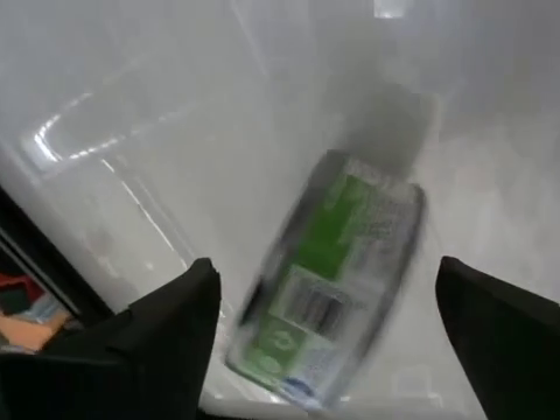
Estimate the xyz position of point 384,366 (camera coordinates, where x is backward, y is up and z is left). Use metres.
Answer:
(-0.224, -0.095, -0.063)

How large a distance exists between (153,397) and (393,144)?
4.63 inches

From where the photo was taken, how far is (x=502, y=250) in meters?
0.15

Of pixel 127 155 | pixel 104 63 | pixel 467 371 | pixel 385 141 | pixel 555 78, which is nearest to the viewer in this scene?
pixel 467 371

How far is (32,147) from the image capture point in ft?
0.71

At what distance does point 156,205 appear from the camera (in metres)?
0.21

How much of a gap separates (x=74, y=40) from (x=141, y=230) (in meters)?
0.10

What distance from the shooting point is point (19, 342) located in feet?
7.21

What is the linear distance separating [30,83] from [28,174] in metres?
0.07

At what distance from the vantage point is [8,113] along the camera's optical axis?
207 millimetres

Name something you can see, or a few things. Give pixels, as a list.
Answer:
- green-labelled tin (327,280)

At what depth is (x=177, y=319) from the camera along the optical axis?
75 millimetres

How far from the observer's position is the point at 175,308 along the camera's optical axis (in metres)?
0.07

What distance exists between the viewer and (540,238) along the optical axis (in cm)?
14.5

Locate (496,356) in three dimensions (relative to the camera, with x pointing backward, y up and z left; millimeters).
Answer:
(-77, -31, -45)

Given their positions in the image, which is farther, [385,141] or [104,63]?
[104,63]

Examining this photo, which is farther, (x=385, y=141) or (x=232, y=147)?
(x=232, y=147)

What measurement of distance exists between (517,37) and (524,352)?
0.09 metres
